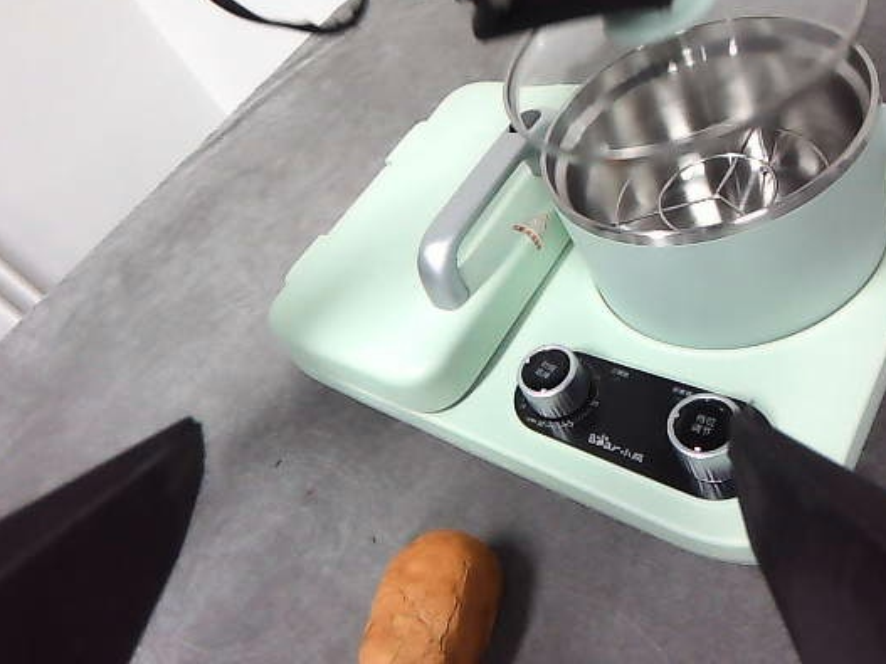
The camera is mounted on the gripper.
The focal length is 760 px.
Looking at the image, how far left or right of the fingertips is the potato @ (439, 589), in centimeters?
left 1.3 centimeters

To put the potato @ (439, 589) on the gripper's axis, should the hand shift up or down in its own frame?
down

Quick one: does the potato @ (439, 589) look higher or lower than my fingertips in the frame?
lower

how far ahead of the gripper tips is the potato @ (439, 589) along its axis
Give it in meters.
0.179 meters

